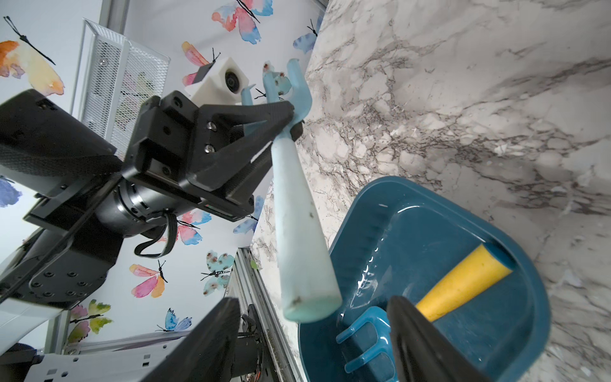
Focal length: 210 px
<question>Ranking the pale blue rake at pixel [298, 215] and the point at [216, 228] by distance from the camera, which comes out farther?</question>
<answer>the point at [216, 228]</answer>
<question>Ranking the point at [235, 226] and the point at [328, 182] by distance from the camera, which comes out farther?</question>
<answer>the point at [235, 226]</answer>
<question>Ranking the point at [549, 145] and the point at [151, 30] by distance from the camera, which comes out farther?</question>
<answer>the point at [151, 30]</answer>
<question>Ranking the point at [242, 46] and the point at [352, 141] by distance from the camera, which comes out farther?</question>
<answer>the point at [242, 46]</answer>
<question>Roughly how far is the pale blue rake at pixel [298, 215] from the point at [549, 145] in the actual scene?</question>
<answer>Somewhere around 21.2 centimetres.</answer>
